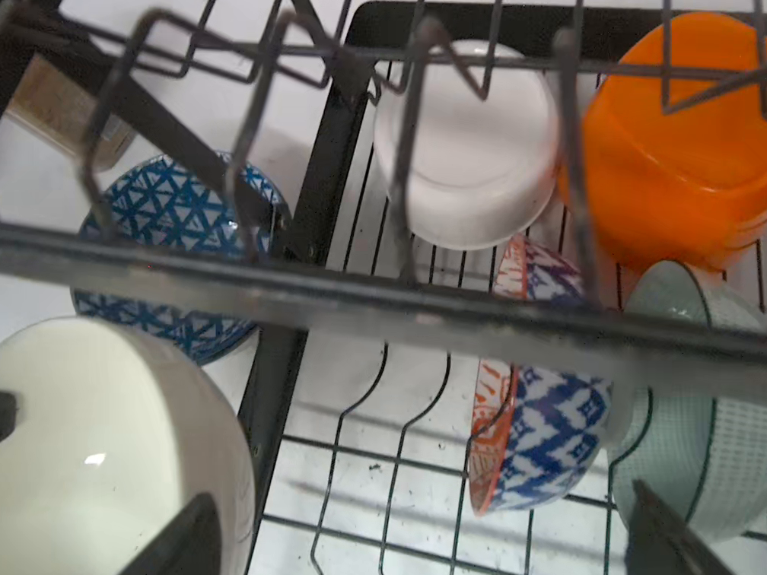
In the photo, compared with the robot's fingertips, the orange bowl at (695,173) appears higher.
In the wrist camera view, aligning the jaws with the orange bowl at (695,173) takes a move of 12.1 centimeters right and 0.5 centimeters up.
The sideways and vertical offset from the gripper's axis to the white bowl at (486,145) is 3.5 centimeters right and 0.1 centimeters up.
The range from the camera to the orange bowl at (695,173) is 22.5 centimeters.
